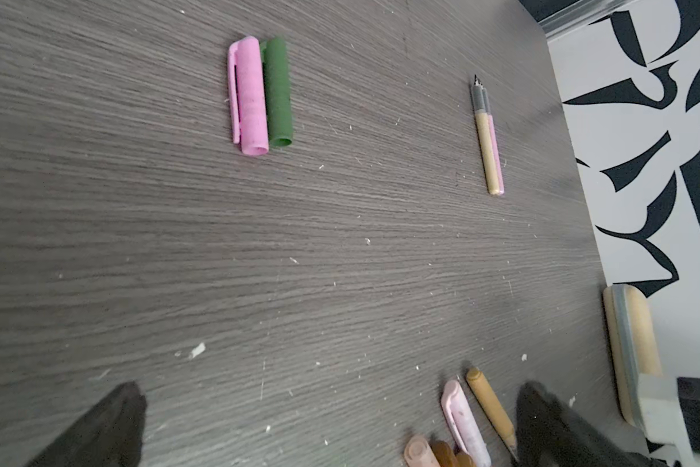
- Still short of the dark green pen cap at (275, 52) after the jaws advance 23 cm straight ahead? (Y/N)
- N
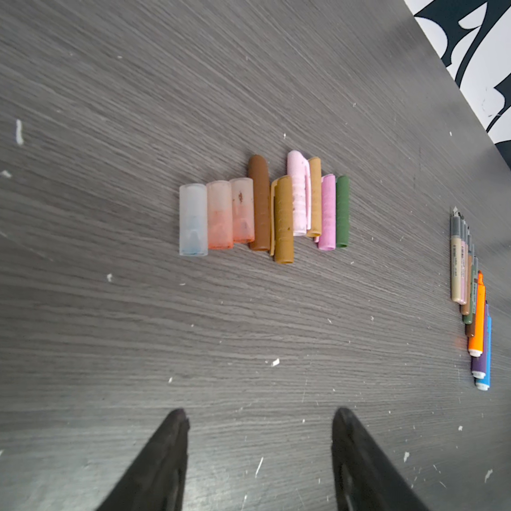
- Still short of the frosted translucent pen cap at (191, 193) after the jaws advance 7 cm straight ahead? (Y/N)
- Y
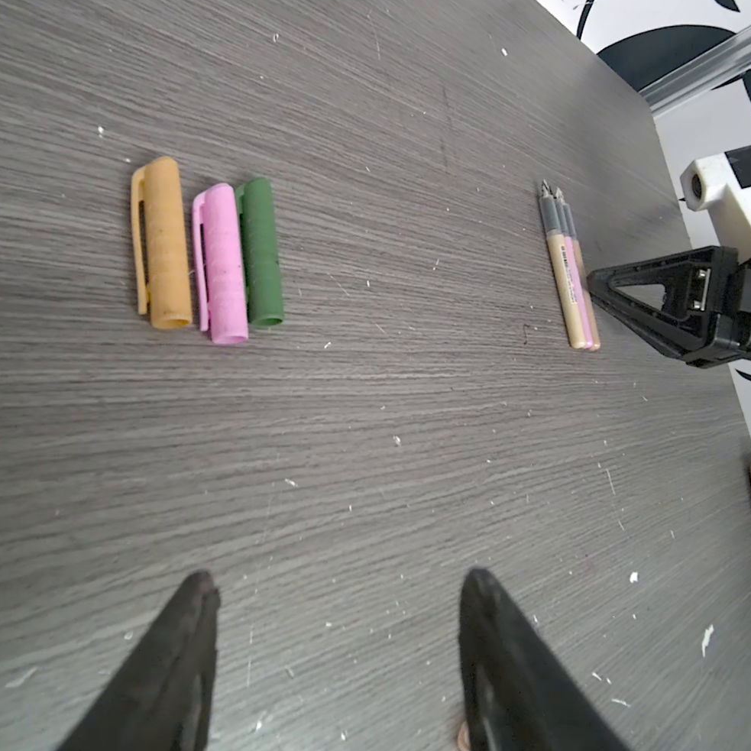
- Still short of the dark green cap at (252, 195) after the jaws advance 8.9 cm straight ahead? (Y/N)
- Y
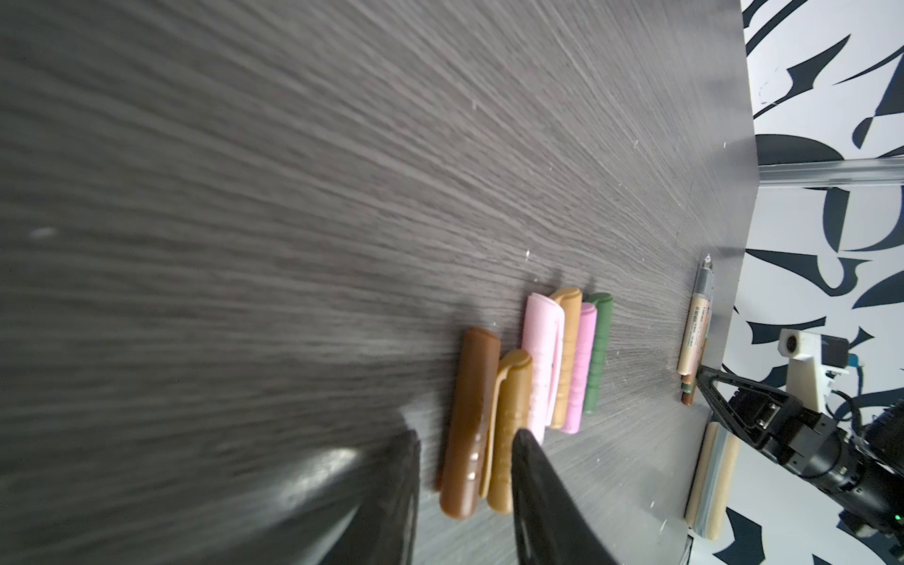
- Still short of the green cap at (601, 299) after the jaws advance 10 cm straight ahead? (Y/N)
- N
